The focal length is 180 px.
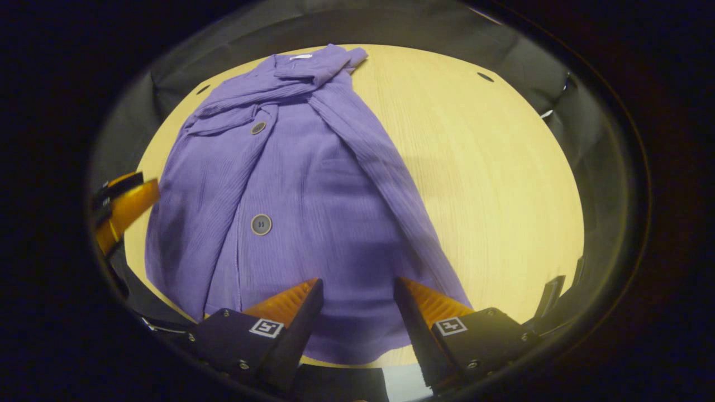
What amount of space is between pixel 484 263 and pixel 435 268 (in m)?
0.07

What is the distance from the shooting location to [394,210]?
0.461ft

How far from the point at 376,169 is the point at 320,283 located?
0.12 metres

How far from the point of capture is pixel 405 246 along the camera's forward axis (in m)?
0.14

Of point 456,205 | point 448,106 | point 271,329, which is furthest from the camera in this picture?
point 448,106

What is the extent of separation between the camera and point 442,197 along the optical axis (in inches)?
6.36

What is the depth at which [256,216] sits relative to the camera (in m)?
0.15

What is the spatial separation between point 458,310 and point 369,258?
8.5 cm

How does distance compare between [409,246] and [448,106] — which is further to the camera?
[448,106]

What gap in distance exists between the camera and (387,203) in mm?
144

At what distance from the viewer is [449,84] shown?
23.5 centimetres

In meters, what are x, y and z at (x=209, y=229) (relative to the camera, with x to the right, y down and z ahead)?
(-0.157, 0.029, 0.139)

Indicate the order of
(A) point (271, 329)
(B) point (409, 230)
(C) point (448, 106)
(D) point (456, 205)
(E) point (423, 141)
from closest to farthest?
1. (A) point (271, 329)
2. (B) point (409, 230)
3. (D) point (456, 205)
4. (E) point (423, 141)
5. (C) point (448, 106)

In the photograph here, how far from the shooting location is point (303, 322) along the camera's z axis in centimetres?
8.1

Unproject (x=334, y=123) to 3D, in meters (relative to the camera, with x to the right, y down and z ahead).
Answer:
(-0.025, -0.098, 0.169)

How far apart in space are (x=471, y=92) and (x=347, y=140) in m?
0.30

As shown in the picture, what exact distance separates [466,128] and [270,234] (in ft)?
0.90

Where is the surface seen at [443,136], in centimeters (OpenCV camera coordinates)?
(10.3, -9.5, 18.6)

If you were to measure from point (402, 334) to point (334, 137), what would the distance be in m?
0.23

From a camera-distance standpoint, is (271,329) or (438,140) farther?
(438,140)

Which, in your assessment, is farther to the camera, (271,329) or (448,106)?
(448,106)

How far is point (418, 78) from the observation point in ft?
0.77

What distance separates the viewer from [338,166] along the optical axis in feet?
0.54
